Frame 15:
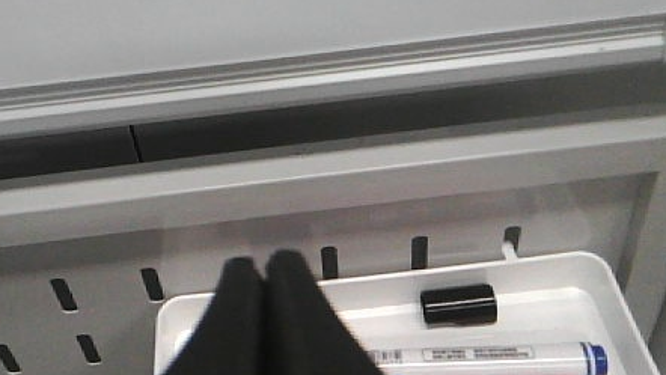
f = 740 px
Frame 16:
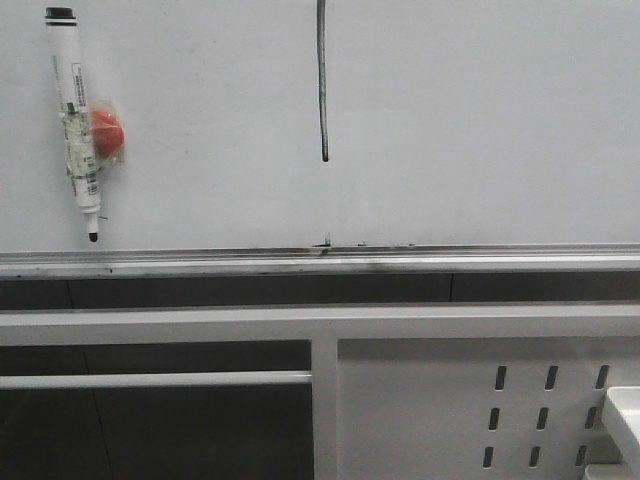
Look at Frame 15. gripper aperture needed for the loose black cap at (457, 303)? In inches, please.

0.7 inches

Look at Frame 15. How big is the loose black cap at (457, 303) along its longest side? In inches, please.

1.4 inches

